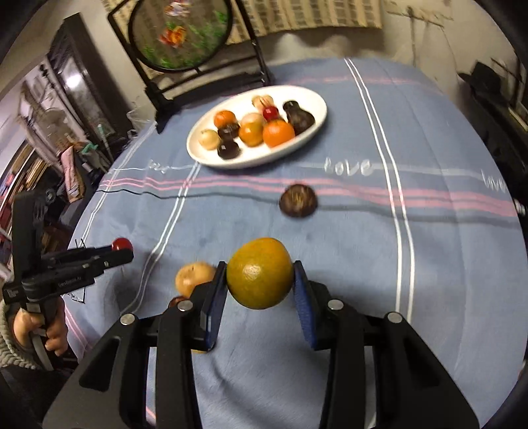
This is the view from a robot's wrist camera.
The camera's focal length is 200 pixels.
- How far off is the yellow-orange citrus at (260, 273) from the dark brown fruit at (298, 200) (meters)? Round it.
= 0.13
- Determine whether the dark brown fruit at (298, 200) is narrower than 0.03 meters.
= nope
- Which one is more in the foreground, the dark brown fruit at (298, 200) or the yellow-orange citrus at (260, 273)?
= yellow-orange citrus
